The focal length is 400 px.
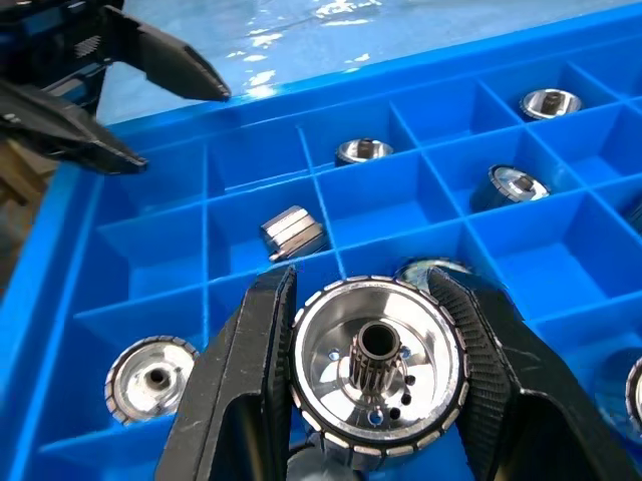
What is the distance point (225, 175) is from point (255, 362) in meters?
0.18

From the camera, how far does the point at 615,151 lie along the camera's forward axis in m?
0.21

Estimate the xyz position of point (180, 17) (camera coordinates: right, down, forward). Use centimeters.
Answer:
(-18.0, -29.6, 50.6)

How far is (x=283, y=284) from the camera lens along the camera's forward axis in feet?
0.29

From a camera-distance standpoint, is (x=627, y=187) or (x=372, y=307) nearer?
(x=372, y=307)

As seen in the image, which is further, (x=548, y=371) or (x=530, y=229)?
(x=530, y=229)

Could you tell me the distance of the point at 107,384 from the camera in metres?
0.14

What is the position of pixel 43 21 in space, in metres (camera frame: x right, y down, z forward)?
(-0.112, -0.091, 0.158)

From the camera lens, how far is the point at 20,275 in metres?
0.15

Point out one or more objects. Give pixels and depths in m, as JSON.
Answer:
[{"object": "roller", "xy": [376, 376], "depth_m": 0.072}]

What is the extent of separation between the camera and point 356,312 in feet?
0.29

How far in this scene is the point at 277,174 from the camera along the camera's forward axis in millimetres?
235

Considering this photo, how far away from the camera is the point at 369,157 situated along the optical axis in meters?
0.21

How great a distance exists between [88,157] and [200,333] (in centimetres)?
8.6

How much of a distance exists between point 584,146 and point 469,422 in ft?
0.64

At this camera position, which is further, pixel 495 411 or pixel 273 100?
pixel 273 100

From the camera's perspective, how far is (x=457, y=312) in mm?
84

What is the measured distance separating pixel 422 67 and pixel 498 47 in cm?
4.4
